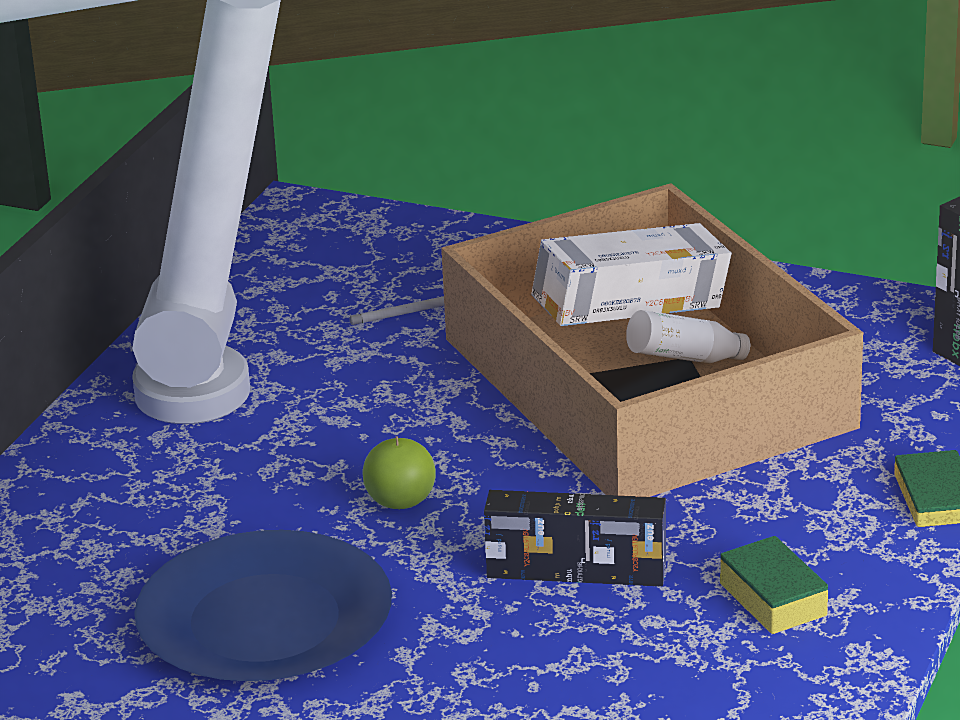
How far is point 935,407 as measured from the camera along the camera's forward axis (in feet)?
10.331

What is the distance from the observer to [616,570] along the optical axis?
9.443 ft

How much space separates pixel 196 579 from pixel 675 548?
486 mm

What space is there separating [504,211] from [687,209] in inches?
66.00

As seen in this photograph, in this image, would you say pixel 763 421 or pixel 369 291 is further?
pixel 369 291

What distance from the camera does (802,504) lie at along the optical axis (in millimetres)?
2997

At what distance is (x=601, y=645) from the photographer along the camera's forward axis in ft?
9.192

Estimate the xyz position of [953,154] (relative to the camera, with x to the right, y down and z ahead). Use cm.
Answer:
(83.7, -36.3, 510.5)

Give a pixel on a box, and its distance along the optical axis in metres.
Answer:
(575, 537), 2.864 metres

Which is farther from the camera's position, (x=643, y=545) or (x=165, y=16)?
(x=165, y=16)

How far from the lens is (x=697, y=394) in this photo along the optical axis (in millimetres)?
2987

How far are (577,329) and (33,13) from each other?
0.744m

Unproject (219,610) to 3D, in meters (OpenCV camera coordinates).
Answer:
(-0.259, 0.249, 2.869)

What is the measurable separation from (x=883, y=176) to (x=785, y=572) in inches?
91.02

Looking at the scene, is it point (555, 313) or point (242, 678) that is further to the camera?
point (555, 313)

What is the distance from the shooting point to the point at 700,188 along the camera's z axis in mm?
5031

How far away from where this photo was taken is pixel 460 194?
16.558 feet

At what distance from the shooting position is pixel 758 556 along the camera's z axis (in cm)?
285.5

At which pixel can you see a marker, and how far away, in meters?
[396,310], 3.358 meters
